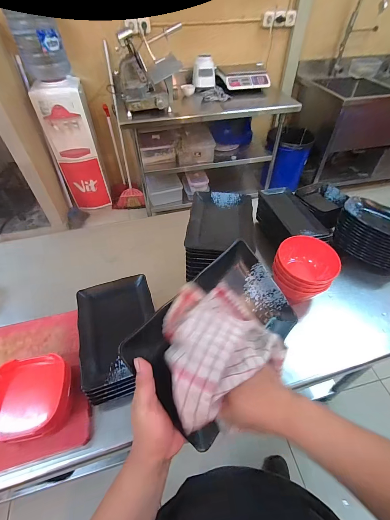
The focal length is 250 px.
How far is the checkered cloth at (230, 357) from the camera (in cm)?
33.7
